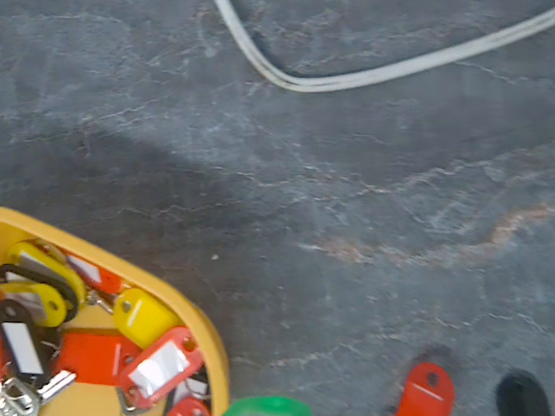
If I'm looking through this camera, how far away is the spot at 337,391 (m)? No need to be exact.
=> Somewhere near 0.27 meters.
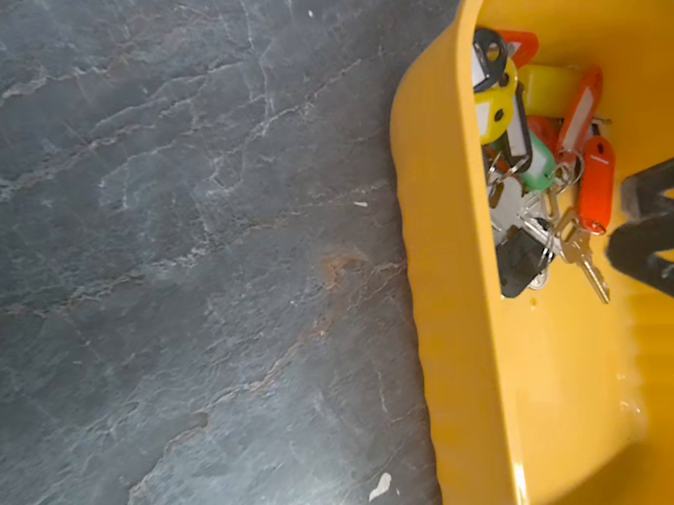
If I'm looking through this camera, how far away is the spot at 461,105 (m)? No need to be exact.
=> Somewhere near 0.15 meters.
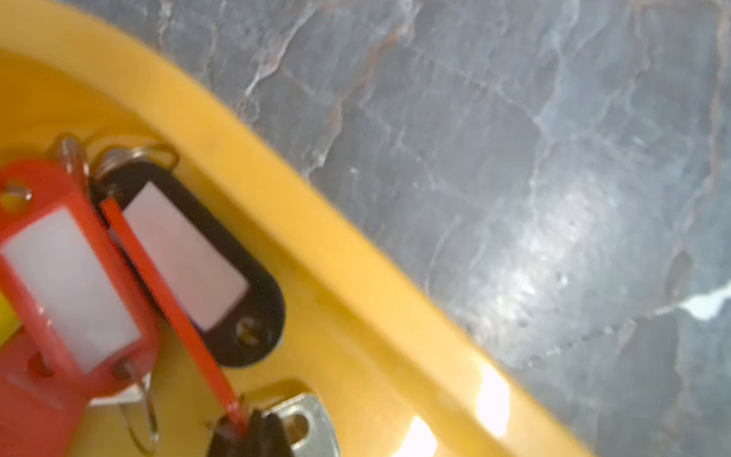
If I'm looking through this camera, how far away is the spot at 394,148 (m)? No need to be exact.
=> Somewhere near 0.12 meters.
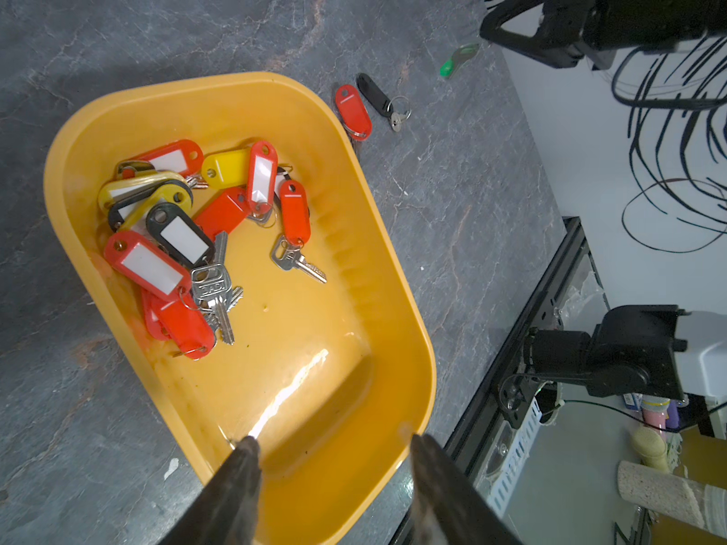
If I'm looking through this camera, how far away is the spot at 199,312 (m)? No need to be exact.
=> Somewhere near 0.19 meters.
